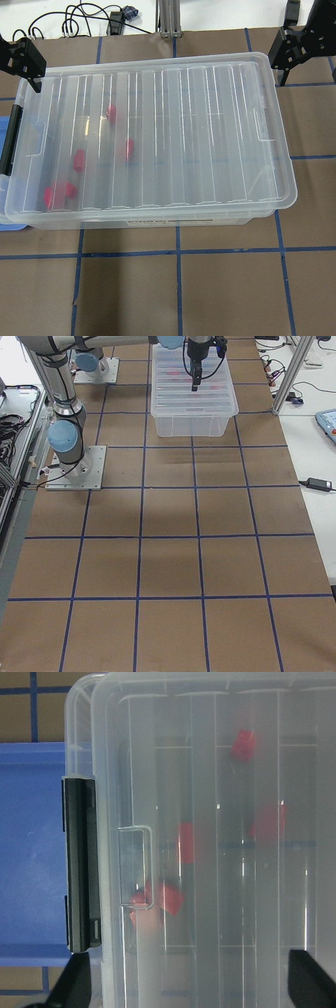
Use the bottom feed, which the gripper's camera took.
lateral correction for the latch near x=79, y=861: left
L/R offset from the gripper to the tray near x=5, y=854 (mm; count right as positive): -258
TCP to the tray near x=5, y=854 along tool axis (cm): 34
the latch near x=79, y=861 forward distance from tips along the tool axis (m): 0.17
